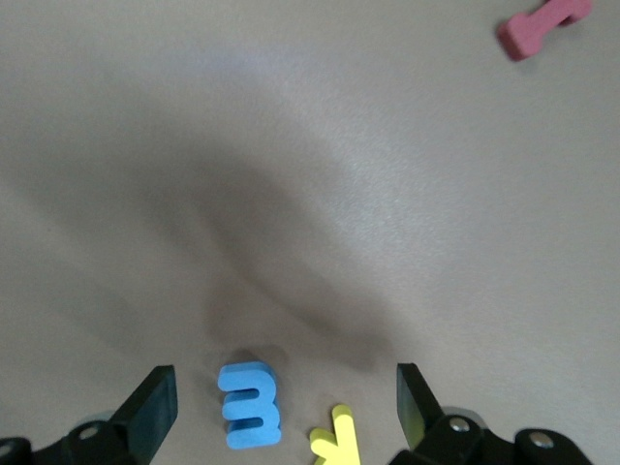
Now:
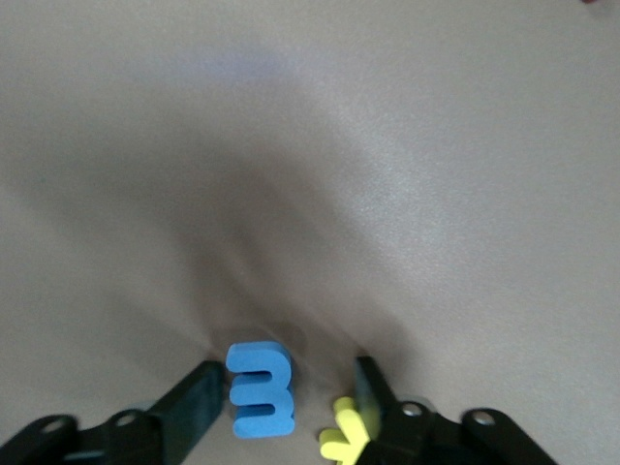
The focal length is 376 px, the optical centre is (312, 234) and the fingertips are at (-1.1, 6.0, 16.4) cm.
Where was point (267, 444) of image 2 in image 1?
[258, 452]
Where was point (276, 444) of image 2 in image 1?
[265, 452]
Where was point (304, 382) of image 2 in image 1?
[287, 394]
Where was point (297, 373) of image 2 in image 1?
[281, 387]
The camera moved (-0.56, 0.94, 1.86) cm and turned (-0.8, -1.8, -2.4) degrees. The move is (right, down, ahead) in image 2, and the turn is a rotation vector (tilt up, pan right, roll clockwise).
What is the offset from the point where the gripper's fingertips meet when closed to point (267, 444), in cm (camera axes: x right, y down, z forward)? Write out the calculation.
Same point in image 1: (258, 452)
Lens distortion: small
Without the rotation = (258, 452) rotated by (0.8, 1.8, 2.4) degrees = (262, 442)
Parallax in x = 262 − 267 = -5 px, too small to triangulate
Depth ≈ 15.2 cm
Right of the camera = (x − centre x) × depth ÷ focal length = (267 − 312) × 15.2 ÷ 376 = -1.8 cm
Down from the camera = (y − centre y) × depth ÷ focal length = (444 − 234) × 15.2 ÷ 376 = 8.5 cm
Offset = (right, down, depth) − fingertips = (-1.8, 8.5, 15.2) − (-1.1, 6.0, 16.4) = (-0.7, 2.5, -1.2) cm
Is that point where the fingertips would close? no
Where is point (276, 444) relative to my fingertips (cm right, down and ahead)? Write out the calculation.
Same point in image 1: (265, 452)
Lens distortion: small
Without the rotation = (265, 452) rotated by (0.8, 1.8, 2.4) degrees = (268, 442)
Parallax in x = 268 − 276 = -8 px, too small to triangulate
Depth ≈ 15.2 cm
Right of the camera = (x − centre x) × depth ÷ focal length = (276 − 312) × 15.2 ÷ 376 = -1.5 cm
Down from the camera = (y − centre y) × depth ÷ focal length = (444 − 234) × 15.2 ÷ 376 = 8.5 cm
Offset = (right, down, depth) − fingertips = (-1.5, 8.5, 15.2) − (-1.1, 6.0, 16.4) = (-0.4, 2.5, -1.2) cm
Is that point where the fingertips would close? no
